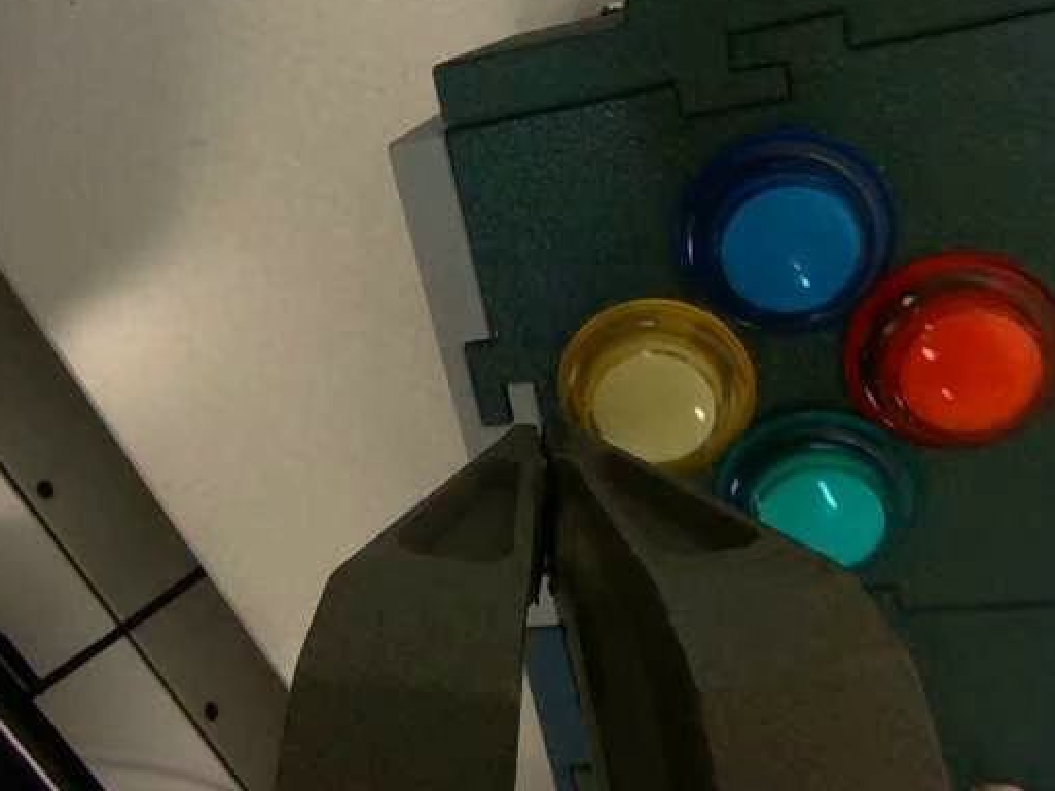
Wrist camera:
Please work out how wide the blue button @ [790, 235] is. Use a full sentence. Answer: For the blue button @ [790, 235], the width is 0.8 inches.
